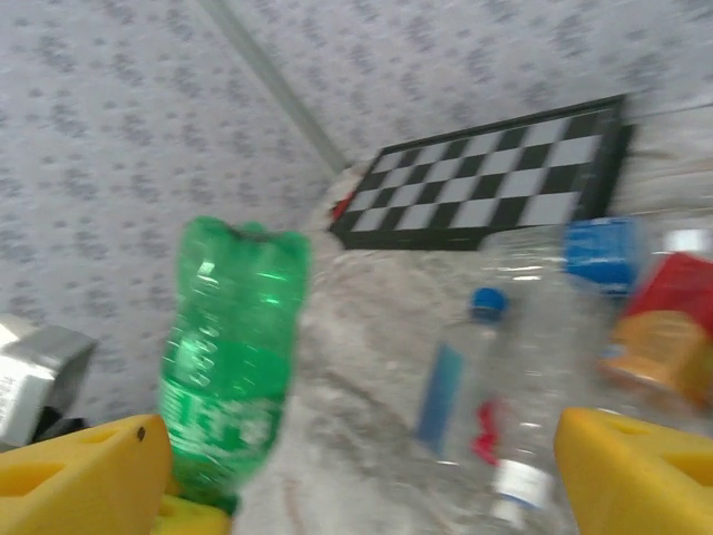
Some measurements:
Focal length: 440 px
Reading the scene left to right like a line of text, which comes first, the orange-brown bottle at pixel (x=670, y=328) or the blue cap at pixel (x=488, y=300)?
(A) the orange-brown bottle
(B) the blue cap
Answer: B
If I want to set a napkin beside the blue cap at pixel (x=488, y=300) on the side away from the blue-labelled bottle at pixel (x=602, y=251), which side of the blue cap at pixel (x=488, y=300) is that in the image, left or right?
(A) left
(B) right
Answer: A
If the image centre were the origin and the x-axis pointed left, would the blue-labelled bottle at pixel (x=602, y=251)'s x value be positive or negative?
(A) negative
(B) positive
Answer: A
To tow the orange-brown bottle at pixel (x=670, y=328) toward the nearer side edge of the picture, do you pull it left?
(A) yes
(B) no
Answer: B
